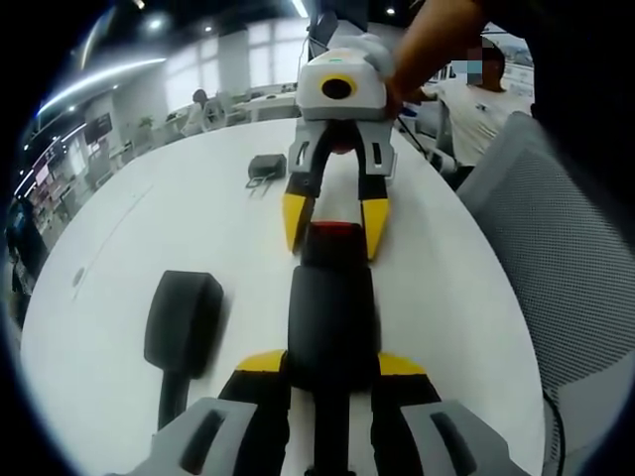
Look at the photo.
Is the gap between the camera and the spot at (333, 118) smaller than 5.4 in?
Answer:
Nope.
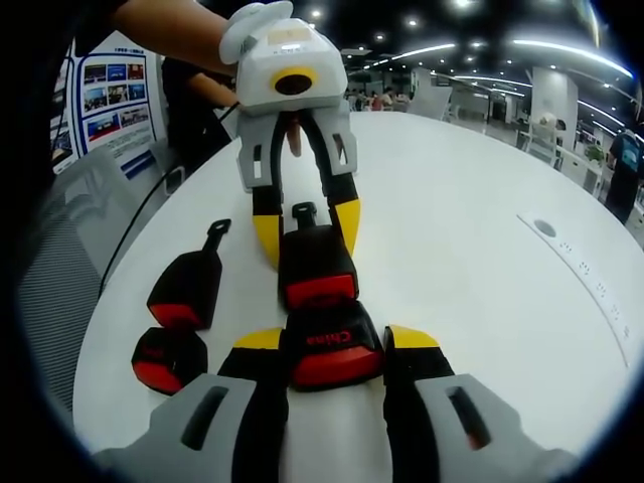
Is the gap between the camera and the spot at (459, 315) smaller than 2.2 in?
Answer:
Nope.
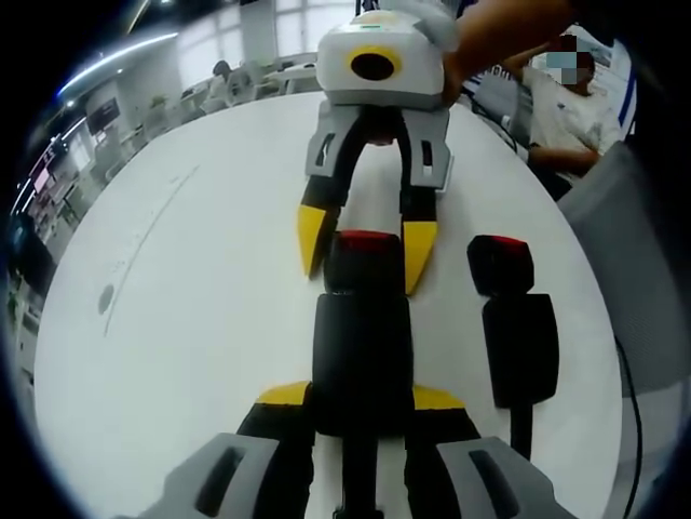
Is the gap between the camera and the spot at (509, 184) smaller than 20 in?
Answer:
Yep.
